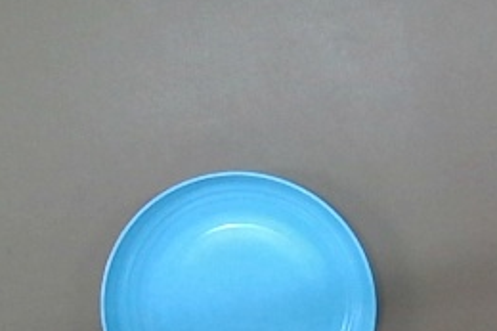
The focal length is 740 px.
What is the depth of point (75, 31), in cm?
53.2
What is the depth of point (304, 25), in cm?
53.5
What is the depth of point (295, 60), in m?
0.538
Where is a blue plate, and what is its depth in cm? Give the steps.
Position in the image: (239, 297)
Opposite edges: (102, 306), (375, 306)
Size in the image = 375 − 102 = 273 px
Actual size ≈ 19.8 cm
Distance = focal length × actual size / size in the image = 740 × 19.8 / 273 = 53.7 cm
